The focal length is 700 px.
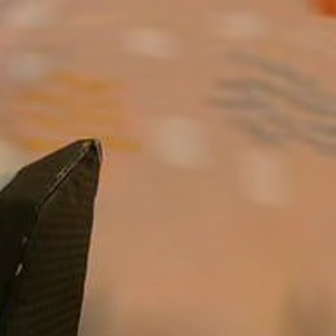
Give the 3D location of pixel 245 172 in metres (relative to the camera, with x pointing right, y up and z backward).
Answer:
(0.032, -0.002, -0.293)

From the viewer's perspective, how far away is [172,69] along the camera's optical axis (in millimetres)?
322

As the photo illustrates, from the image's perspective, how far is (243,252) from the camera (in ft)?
0.905

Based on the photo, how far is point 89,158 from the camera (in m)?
0.113

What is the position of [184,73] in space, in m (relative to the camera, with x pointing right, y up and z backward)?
(0.008, 0.043, -0.321)

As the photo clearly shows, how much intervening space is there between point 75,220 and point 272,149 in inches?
8.16

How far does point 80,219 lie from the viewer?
0.346 ft

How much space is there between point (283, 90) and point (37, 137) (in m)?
0.110

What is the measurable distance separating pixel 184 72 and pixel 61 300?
0.774 ft

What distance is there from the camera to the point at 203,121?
0.306m

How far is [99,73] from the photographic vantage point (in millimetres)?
321

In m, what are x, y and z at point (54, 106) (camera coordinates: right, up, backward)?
(-0.048, 0.027, -0.311)

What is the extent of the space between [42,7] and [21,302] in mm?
292

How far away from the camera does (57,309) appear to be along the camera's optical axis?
0.306 feet

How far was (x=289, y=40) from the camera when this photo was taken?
1.110ft

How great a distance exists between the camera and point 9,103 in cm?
31.6
